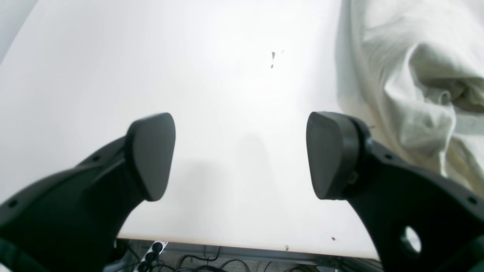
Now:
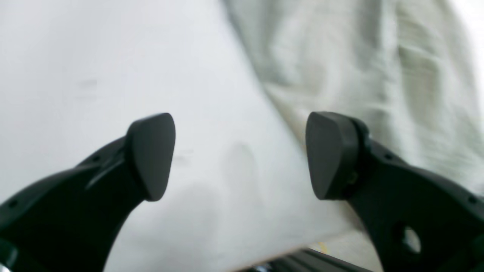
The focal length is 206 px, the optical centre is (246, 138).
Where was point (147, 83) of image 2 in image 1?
[332, 58]
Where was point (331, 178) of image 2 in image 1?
on the gripper
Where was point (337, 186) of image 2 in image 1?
on the gripper
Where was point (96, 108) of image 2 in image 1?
[286, 75]
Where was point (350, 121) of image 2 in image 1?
on the gripper
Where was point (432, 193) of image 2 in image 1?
on the gripper
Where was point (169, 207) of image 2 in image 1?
hidden
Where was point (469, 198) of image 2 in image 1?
on the gripper
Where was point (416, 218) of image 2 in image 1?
on the gripper
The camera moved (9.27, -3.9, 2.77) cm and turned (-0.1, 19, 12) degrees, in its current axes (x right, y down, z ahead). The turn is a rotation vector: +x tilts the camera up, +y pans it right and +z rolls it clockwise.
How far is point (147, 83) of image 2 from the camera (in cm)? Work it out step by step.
Same point in image 1: (332, 58)
Lens distortion: small
With the camera's turn undone = (332, 58) rotated by (0.1, -19, -12) degrees = (243, 54)
Disparity in x = 243 - 147 = 96 px
Pixels from centre = 243 - 246 = -3 px
Depth = (focal length * move right - pixels from centre * move ahead) / disparity = (206 * 9.27 - (-3) * 2.77) / 96 = (1909.62 - (-8.31)) / 96 = 1917.93 / 96 = 20.0 cm
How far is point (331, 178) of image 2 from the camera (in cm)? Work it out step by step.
Same point in image 1: it moves with the camera, so can't triangulate
Estimated depth ≈ 7.6 cm
